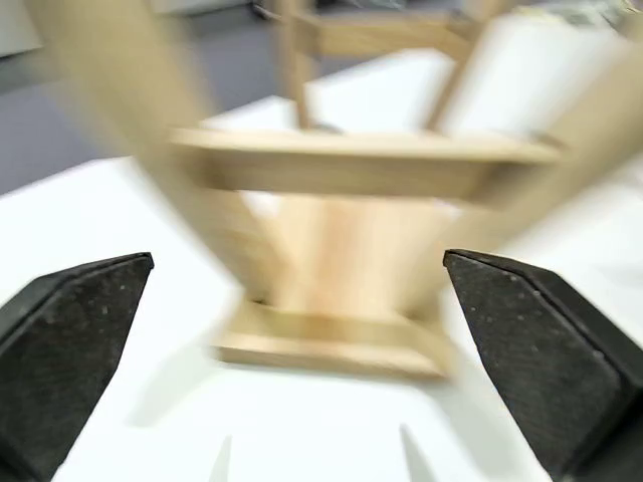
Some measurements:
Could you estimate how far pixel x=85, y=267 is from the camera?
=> 7.2 cm
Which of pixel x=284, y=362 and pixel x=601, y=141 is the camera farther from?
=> Pixel x=284, y=362
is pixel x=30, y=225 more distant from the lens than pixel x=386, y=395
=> Yes
